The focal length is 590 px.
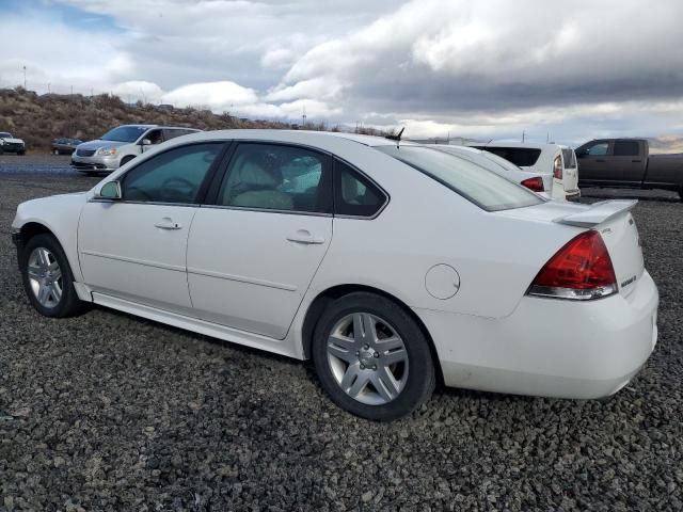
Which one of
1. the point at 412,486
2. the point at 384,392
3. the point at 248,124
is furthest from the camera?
the point at 248,124

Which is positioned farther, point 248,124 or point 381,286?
point 248,124

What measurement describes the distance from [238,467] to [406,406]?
2.87 ft

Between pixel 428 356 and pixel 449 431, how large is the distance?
45cm

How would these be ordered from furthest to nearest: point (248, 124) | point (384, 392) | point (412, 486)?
point (248, 124), point (384, 392), point (412, 486)

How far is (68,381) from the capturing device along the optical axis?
11.6ft

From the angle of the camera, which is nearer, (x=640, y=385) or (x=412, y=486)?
(x=412, y=486)

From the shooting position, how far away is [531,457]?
2.81 metres

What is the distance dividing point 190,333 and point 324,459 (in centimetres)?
195

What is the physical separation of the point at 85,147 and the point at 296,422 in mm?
16722

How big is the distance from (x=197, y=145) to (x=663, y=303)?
4328 millimetres

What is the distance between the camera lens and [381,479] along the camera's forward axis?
8.58 ft

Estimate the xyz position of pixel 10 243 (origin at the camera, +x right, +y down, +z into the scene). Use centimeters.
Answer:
(-431, -16, 768)

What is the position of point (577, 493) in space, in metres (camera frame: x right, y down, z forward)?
(1.01, 1.02, 2.53)

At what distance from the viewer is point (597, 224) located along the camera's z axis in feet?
8.68

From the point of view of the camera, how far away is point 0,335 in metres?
4.29

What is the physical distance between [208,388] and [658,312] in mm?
3901

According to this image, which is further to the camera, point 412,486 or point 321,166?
point 321,166

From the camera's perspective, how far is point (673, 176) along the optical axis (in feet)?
53.7

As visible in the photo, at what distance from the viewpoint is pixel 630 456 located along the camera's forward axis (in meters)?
2.81

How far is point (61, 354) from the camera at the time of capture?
3.96 meters

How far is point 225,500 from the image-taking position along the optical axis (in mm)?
2443

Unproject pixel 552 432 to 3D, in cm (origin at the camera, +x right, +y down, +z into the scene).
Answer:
(109, 91, 304)
